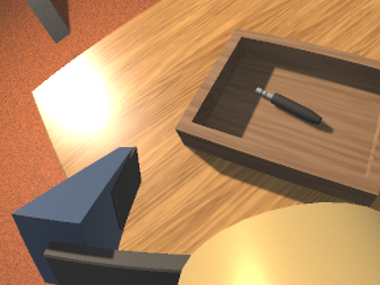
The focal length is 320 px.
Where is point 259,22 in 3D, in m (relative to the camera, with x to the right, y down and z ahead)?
(0.058, -0.102, 0.255)

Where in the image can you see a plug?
[292,107]

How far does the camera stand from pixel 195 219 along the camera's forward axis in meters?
0.188

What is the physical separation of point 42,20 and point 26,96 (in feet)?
1.559

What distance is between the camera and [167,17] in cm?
29.0

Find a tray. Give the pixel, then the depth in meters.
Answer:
[312,87], 0.207 meters

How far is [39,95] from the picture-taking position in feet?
0.935

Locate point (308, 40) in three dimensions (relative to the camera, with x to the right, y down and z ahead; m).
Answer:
(0.093, -0.081, 0.233)

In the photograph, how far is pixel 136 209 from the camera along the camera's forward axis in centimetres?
20.1

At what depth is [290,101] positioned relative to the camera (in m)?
0.197

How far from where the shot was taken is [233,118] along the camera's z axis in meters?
0.212

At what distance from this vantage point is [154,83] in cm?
25.1

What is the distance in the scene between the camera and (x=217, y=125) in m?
0.212
